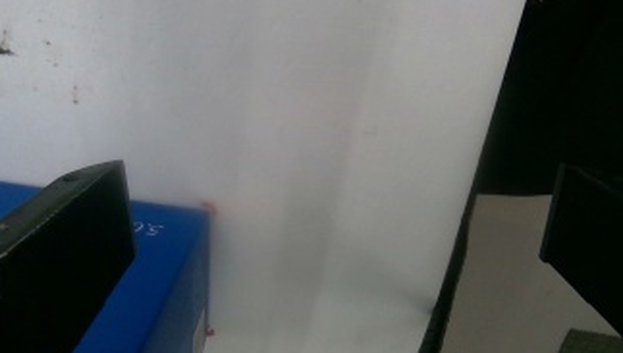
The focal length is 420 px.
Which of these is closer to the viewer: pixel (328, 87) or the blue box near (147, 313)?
the blue box near (147, 313)
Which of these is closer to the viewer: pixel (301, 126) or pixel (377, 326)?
pixel (301, 126)
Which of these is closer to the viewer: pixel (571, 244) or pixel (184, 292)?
pixel (571, 244)
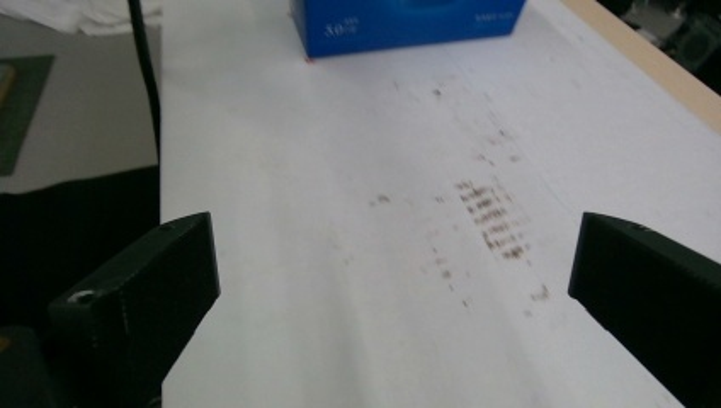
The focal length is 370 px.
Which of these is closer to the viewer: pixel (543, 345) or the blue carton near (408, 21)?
pixel (543, 345)
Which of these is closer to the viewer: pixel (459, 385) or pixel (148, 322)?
pixel (148, 322)
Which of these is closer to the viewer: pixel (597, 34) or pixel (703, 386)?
pixel (703, 386)
